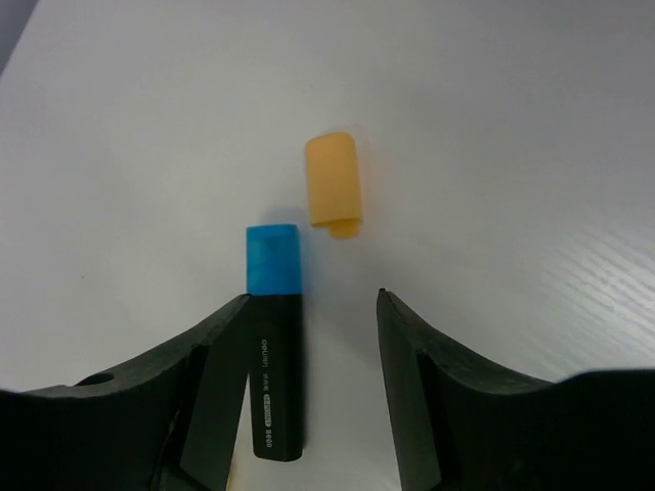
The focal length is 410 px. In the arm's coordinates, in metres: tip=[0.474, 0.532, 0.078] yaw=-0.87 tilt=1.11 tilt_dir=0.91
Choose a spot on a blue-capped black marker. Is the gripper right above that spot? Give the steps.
Blue-capped black marker: at (273, 244)
Where the gripper would land: (347, 305)
Error right in the image ~ -0.029 m
Error up in the image ~ 0.027 m
Image right, in the arm's axes = (cos(yaw), sin(yaw)) = (cos(-0.87), sin(-0.87)) = (0.645, -0.764)
Image up, in the arm's axes = (-sin(yaw), cos(yaw)) = (0.764, 0.645)
Move = error right * image right + error up * image up = -0.029 * (0.645, -0.764) + 0.027 * (0.764, 0.645) = (0.002, 0.040) m
New position = tip + move = (0.474, 0.532) + (0.002, 0.040) = (0.476, 0.572) m
Length of the move = sqrt(0.002**2 + 0.040**2) = 0.040 m
Lined up (within 0.02 m)? 0.040 >= 0.02, so no
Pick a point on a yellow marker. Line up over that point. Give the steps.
Yellow marker: at (331, 153)
Where the gripper would land: (347, 305)
Error right in the image ~ 0.001 m
Error up in the image ~ 0.063 m
Image right, in the arm's axes = (cos(yaw), sin(yaw)) = (cos(-0.87), sin(-0.87)) = (0.645, -0.764)
Image up, in the arm's axes = (-sin(yaw), cos(yaw)) = (0.764, 0.645)
Move = error right * image right + error up * image up = 0.001 * (0.645, -0.764) + 0.063 * (0.764, 0.645) = (0.049, 0.040) m
New position = tip + move = (0.474, 0.532) + (0.049, 0.040) = (0.523, 0.572) m
Length of the move = sqrt(0.049**2 + 0.040**2) = 0.063 m
Lined up already (within 0.02 m)? 0.063 >= 0.02, so no
